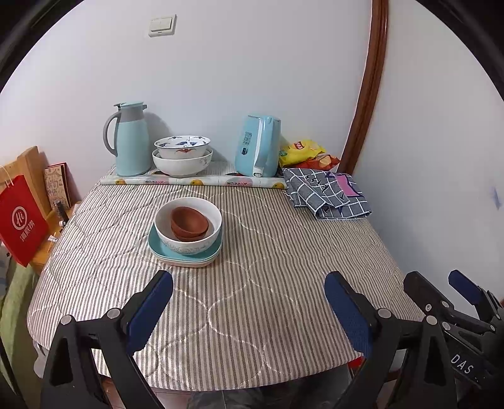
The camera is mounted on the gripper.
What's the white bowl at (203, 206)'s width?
The physical width of the white bowl at (203, 206) comes out to 121 mm.
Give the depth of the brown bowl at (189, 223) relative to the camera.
The brown bowl at (189, 223) appears at a camera distance of 360 mm.
